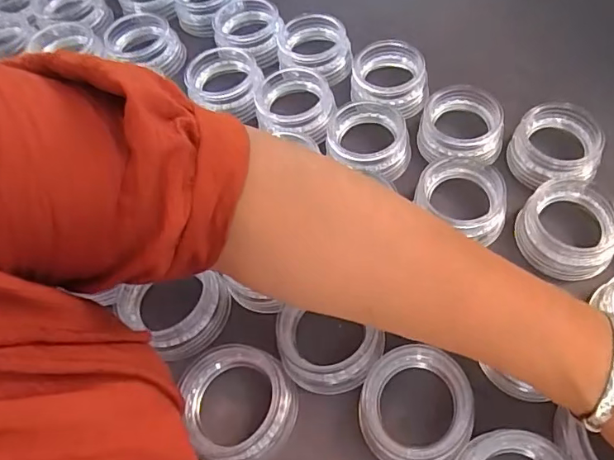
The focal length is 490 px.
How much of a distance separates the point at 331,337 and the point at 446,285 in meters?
0.127

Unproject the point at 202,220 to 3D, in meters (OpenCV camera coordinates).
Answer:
(-0.046, -0.005, 0.234)

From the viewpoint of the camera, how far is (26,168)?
0.197 metres

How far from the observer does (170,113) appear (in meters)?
0.221

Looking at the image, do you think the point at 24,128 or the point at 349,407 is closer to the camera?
the point at 24,128

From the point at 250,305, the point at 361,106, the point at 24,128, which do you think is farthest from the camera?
the point at 361,106

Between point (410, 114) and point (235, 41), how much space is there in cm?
17.3

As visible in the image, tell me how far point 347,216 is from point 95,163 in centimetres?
10.5

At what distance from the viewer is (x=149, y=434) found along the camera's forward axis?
9.89 inches

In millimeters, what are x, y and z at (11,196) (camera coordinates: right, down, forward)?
(-105, -13, 196)

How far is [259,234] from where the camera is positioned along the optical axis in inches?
9.18

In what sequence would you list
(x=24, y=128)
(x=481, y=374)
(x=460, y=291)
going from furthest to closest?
(x=481, y=374), (x=460, y=291), (x=24, y=128)

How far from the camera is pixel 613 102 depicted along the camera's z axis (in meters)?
0.435

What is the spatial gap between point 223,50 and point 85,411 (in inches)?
12.70

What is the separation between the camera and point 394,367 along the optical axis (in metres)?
0.298

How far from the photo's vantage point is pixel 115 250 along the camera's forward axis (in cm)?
22.1

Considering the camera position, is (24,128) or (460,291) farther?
(460,291)

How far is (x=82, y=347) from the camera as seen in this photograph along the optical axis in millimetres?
246

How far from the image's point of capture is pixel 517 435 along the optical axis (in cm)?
26.0

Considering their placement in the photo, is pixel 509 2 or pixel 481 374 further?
pixel 509 2

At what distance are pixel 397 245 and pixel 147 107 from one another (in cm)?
12.0

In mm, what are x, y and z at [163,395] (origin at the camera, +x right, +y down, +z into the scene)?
(-71, 83, 270)

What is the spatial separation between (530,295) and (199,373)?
20.2 cm
